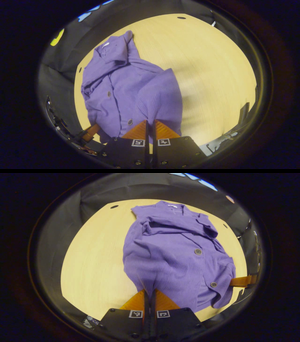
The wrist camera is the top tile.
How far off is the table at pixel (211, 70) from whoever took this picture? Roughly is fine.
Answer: I'd say 0.13 m.
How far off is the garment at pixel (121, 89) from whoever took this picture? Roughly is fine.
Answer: I'd say 0.20 m.
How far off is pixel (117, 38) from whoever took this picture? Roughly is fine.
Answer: I'd say 0.28 m.
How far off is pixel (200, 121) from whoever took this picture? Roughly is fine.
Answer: I'd say 0.13 m.
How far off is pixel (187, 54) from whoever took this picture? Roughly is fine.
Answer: I'd say 0.16 m.
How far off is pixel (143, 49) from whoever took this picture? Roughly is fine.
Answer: I'd say 0.22 m.
